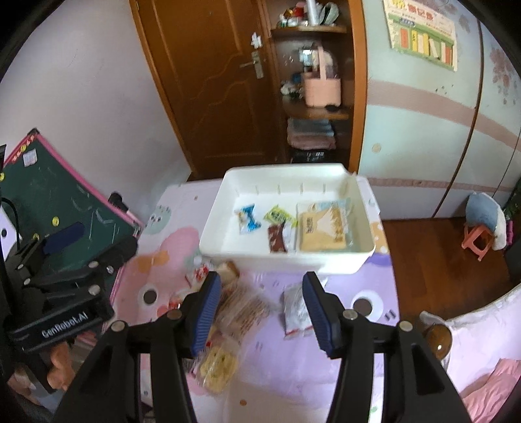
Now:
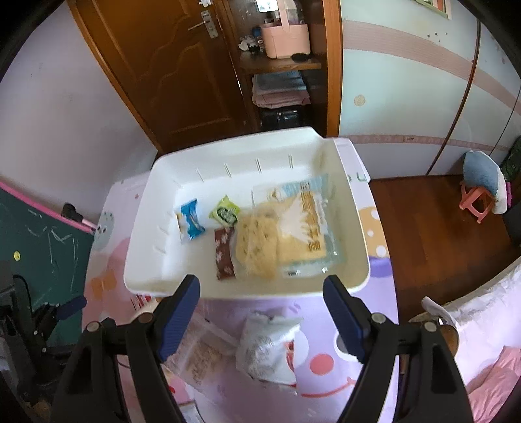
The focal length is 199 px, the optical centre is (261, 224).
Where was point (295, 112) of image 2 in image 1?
[322, 155]
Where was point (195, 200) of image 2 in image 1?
[253, 205]
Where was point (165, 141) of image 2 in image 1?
[200, 164]
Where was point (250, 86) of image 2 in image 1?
[285, 127]
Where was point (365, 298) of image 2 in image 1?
[372, 279]
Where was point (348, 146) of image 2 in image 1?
[365, 182]
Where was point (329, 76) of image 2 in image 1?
[353, 127]
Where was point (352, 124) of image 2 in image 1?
[369, 168]
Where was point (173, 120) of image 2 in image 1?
[211, 146]
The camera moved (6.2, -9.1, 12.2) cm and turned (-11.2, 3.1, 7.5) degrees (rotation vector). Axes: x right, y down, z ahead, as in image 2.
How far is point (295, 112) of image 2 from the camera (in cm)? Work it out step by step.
Same point in image 1: (322, 155)
Lens distortion: too large to triangulate
Depth by eye ≈ 88.9 cm
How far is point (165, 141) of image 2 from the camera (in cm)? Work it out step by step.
Same point in image 1: (200, 164)
Lens distortion: too large to triangulate
Depth by eye ≈ 140.1 cm
